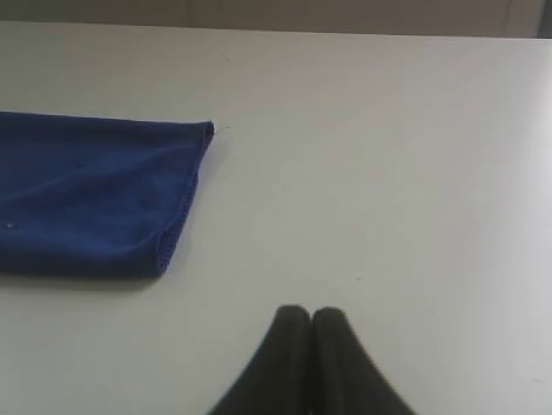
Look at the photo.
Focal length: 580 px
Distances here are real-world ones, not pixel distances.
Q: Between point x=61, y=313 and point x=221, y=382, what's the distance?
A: It comes to 107 mm.
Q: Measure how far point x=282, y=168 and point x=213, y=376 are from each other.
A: Roughly 197 mm.
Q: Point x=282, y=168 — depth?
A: That's 455 mm.
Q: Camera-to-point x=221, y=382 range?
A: 298 mm, roughly.
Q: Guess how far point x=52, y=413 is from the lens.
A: Roughly 288 mm.
